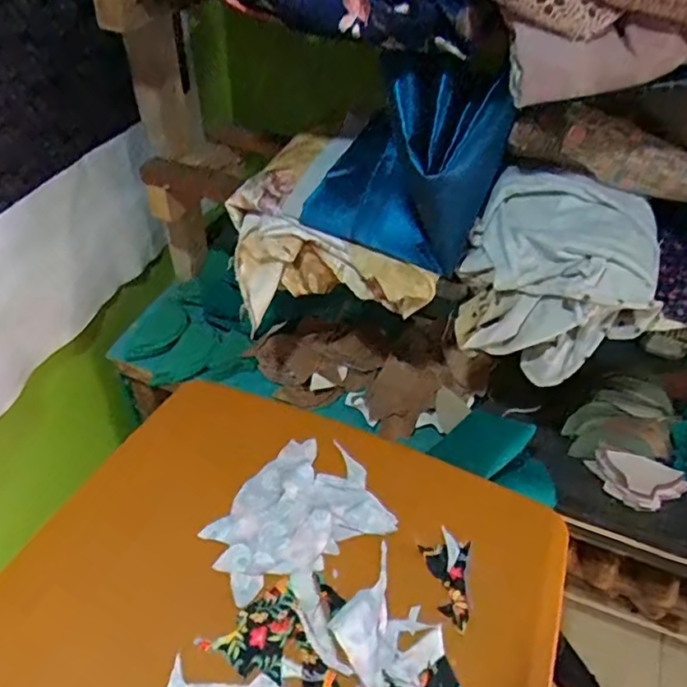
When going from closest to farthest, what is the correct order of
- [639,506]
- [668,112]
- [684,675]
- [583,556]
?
[668,112]
[639,506]
[583,556]
[684,675]

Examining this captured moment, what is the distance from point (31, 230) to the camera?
2.574 ft

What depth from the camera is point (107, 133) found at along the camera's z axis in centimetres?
81.8

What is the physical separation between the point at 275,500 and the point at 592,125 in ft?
1.578

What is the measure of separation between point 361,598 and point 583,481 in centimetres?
35.5

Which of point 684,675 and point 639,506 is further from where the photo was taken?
point 684,675

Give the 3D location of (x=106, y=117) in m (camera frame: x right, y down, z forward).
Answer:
(-0.314, -0.300, 0.806)

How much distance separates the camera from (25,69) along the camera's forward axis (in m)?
0.696

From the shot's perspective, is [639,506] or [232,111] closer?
[639,506]

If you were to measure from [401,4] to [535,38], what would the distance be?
12.7cm

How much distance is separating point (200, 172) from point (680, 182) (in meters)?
0.577

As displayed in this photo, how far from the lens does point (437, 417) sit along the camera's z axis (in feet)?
2.667

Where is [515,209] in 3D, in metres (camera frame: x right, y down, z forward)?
(0.176, -0.136, 0.621)

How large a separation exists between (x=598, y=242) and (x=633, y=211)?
2.92 inches

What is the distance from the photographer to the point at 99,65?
76.5 centimetres

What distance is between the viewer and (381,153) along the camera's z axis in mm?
656

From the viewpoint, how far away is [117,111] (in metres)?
0.812

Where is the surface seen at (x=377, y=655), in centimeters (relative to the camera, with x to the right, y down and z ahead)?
(2.9, 26.4, 51.5)

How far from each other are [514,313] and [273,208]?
28.1 centimetres

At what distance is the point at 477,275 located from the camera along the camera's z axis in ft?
2.100

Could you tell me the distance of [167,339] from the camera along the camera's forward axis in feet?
3.019

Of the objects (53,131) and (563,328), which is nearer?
(563,328)

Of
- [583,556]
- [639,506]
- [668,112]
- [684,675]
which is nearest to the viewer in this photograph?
[668,112]
